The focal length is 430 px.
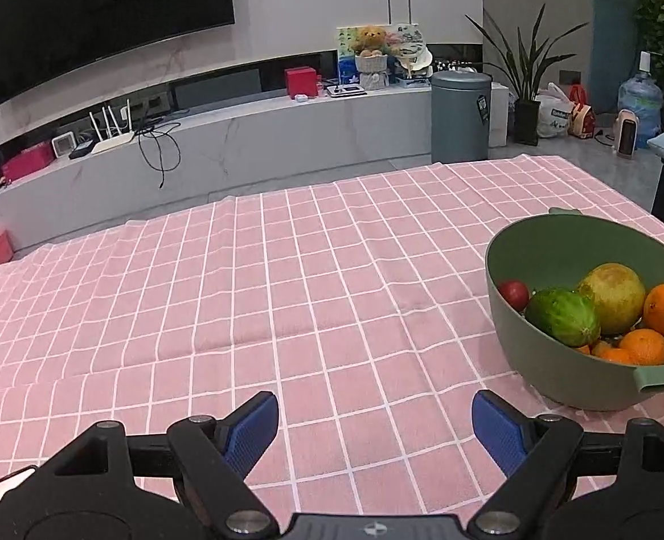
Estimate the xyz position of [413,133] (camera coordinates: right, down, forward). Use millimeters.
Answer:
(336, -584, 1713)

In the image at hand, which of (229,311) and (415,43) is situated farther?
(415,43)

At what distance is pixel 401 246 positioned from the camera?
443 millimetres

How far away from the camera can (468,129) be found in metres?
1.514

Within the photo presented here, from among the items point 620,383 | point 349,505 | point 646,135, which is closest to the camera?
point 620,383

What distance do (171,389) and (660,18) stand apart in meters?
2.763

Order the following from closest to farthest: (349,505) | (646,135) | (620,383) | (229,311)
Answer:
(620,383) → (349,505) → (229,311) → (646,135)

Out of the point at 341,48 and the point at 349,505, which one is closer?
the point at 349,505

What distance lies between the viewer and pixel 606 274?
0.278 meters

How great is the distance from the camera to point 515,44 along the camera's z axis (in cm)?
176.7

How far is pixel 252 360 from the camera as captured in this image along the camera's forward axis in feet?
1.076

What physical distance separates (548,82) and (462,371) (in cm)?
223.2

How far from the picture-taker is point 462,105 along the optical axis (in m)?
1.460

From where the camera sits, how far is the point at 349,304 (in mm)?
373

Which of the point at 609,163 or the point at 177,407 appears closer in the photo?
the point at 177,407

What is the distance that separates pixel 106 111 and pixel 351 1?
113.8 centimetres

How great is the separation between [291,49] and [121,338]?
1.632 meters

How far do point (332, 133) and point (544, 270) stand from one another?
143.9cm

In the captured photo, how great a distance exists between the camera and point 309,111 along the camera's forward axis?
1.583m

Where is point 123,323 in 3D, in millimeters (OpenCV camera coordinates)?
(-212, 50, 390)

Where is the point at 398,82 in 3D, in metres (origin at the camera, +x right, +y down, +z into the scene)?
(0.276, -0.827, 1.719)

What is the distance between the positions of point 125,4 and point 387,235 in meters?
1.602

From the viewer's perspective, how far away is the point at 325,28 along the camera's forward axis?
1624 millimetres
